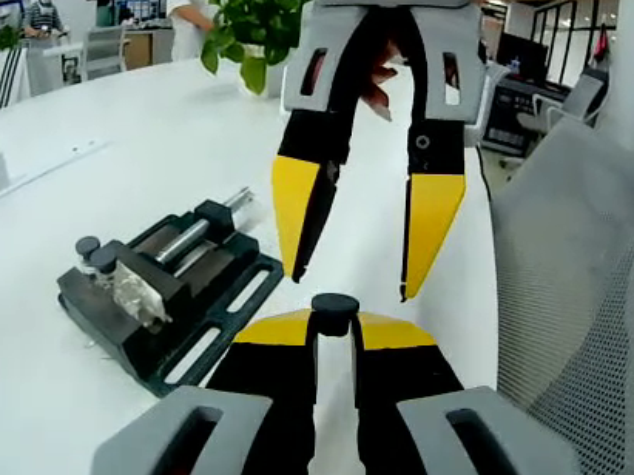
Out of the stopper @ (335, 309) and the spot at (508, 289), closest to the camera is the stopper @ (335, 309).
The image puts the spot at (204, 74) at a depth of 37.0 inches.
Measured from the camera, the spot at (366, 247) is 12.4 inches away.
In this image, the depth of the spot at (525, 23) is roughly 166.3 inches.
